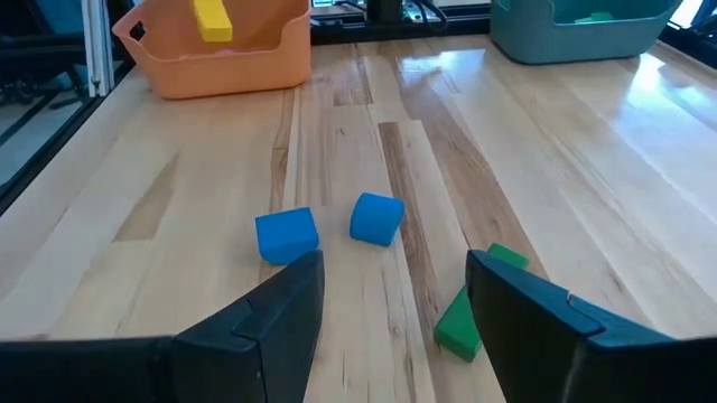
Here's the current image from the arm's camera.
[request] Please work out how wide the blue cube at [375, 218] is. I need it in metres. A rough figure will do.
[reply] 0.03
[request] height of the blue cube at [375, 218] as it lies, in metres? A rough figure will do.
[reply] 0.02
